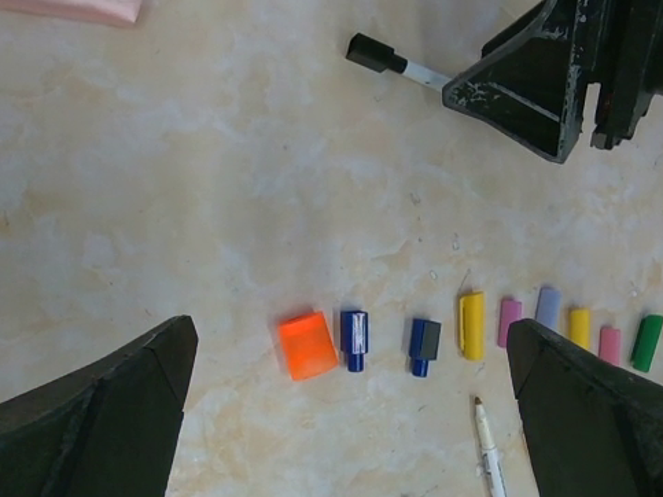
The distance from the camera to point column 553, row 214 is 35.5 centimeters.
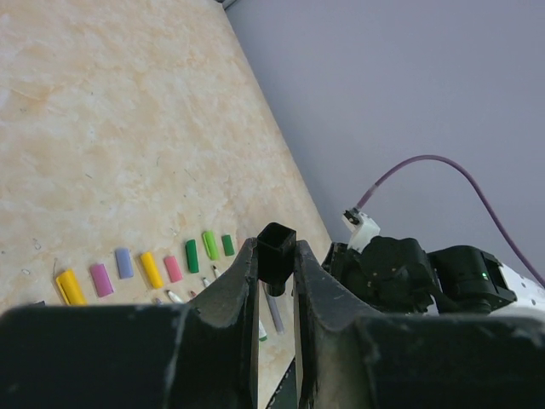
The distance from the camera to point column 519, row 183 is 68.7 centimeters.
